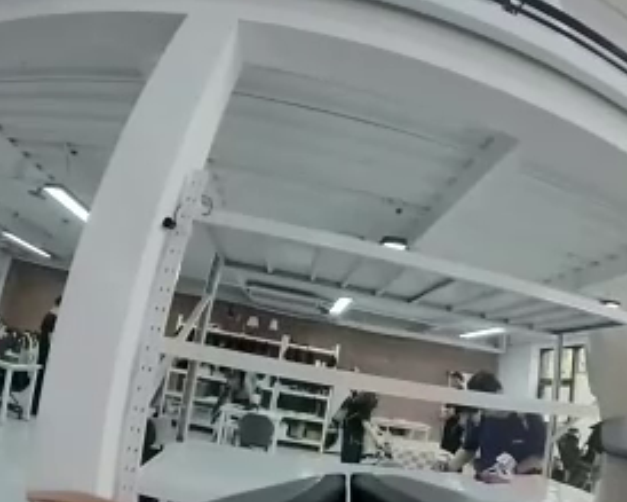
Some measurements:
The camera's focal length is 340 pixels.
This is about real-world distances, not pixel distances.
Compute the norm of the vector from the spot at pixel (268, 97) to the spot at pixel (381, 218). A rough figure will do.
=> About 1.6 m apart.
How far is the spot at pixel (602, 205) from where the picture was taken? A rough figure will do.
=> About 2.2 m from the camera.
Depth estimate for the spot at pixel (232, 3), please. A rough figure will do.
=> I'd estimate 1.3 m.
